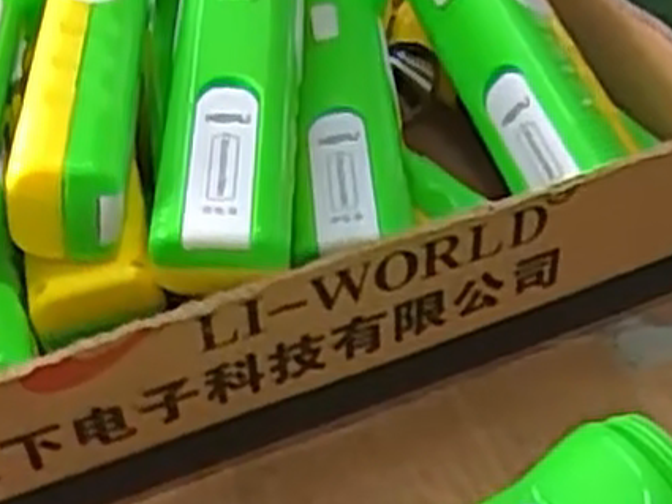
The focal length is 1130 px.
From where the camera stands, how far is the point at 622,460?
1.033 ft

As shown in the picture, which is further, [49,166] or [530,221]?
[530,221]

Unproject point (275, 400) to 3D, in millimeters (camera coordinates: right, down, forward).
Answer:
(-20, 48, 368)

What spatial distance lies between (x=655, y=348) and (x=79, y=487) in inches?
8.12

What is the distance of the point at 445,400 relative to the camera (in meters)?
0.397

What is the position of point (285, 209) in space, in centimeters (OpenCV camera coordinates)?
(-1.5, -1.2, 32.6)

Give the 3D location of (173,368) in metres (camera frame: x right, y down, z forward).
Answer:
(-0.049, 0.035, 0.337)

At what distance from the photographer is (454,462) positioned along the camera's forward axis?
383mm

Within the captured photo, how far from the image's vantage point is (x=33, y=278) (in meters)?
0.338

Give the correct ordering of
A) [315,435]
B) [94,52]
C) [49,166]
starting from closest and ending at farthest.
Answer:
1. [49,166]
2. [94,52]
3. [315,435]

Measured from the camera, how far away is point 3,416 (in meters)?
0.322

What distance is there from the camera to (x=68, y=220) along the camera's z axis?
32.6 centimetres

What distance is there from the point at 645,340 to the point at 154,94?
0.200 m

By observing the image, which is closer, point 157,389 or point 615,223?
point 157,389

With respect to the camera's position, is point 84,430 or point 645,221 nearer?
point 84,430

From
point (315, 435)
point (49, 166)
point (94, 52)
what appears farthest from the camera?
point (315, 435)

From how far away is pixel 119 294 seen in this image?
34.2 centimetres

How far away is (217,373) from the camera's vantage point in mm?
348

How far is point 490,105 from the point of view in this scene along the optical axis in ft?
1.357

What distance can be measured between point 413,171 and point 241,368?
0.101 metres

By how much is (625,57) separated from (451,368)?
13.3cm

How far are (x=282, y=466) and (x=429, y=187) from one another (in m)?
0.111

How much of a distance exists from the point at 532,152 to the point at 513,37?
51 millimetres
